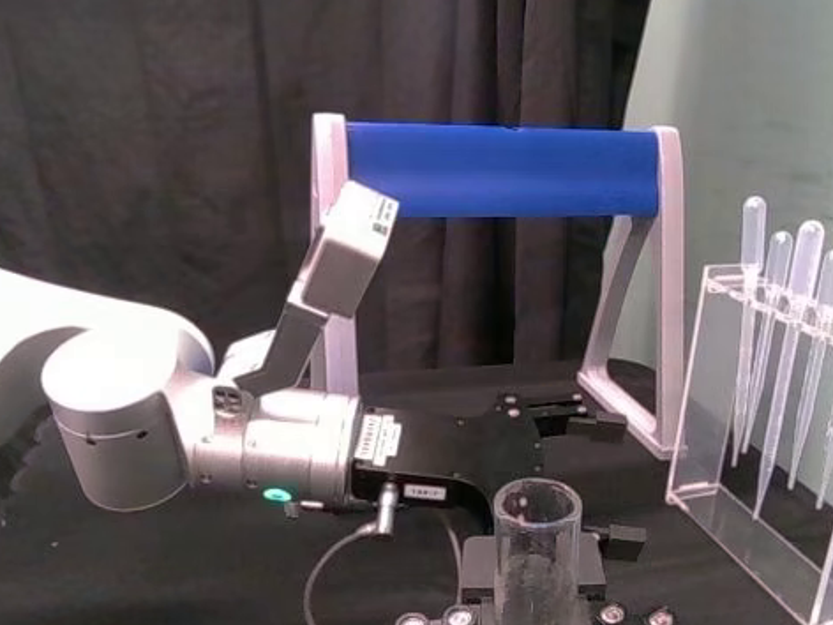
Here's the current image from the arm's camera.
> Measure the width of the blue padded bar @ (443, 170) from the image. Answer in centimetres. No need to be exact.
Something like 7 centimetres.
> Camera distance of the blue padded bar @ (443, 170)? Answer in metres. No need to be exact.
0.52 metres, roughly.
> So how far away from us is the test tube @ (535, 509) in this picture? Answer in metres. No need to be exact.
Approximately 0.15 metres.
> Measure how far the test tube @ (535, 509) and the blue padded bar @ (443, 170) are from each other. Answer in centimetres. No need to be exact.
It comes to 40 centimetres.
